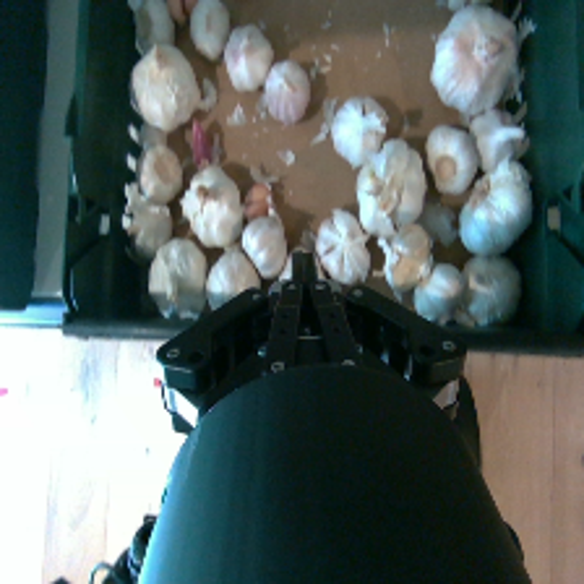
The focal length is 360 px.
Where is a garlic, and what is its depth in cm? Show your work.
Location: (345, 243)
Opposite edges: (316, 246), (366, 246)
Apparent size = 366 - 316 = 50 px
Real size ≈ 3.8 cm
Distance = focal length · real size / apparent size = 360 · 3.8 / 50 = 27.4 cm
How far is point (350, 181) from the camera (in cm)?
29.6
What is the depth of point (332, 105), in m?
0.299
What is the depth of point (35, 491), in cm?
89.1
